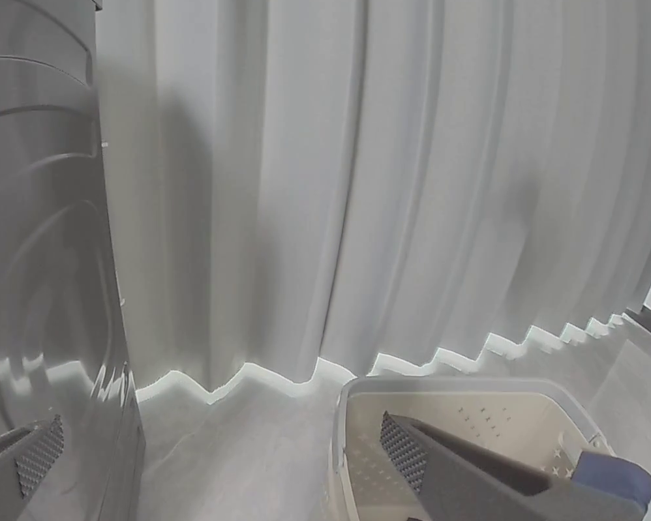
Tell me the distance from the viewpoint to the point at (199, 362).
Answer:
77.2 centimetres
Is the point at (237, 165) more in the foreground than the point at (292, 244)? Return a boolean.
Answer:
true
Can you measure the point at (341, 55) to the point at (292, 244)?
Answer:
39.4 centimetres
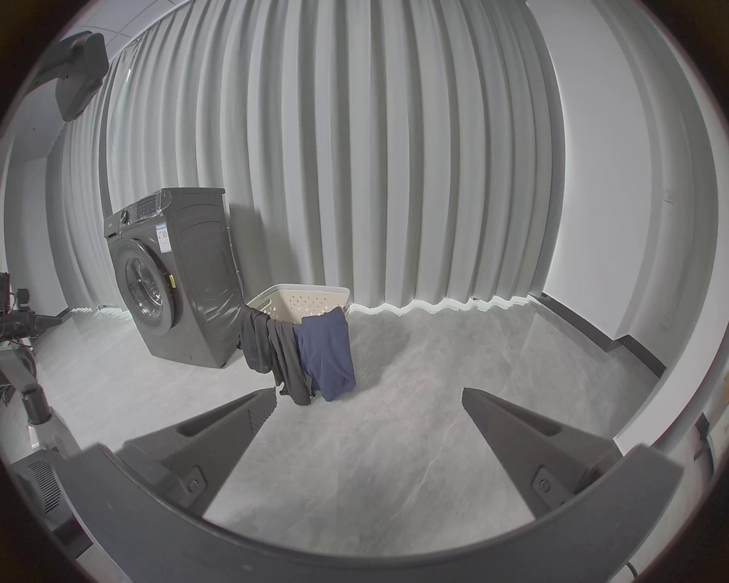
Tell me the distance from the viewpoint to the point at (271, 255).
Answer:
112.5 centimetres
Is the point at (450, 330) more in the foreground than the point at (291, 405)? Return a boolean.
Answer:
false
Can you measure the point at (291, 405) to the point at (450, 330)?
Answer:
92.3 centimetres
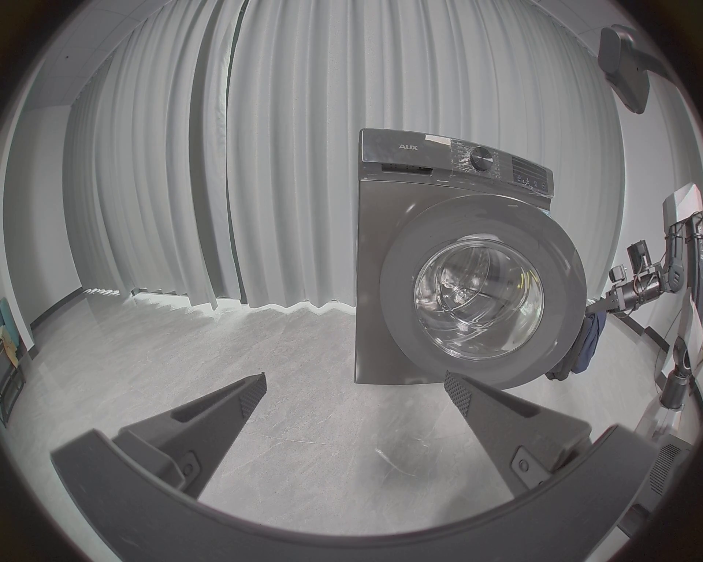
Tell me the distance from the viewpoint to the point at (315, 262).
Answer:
108.5 centimetres
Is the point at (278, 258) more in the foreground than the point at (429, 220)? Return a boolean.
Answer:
false
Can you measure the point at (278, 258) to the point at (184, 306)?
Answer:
95.2 centimetres
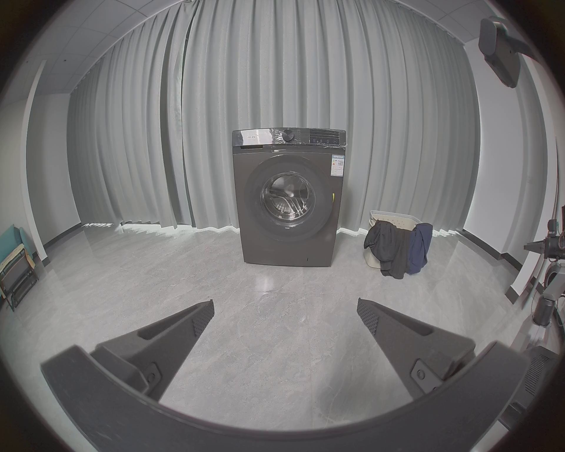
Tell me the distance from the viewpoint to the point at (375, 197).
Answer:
133.2 centimetres
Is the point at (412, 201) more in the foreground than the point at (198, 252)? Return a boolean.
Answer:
false
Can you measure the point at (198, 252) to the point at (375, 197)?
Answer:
169.1 centimetres
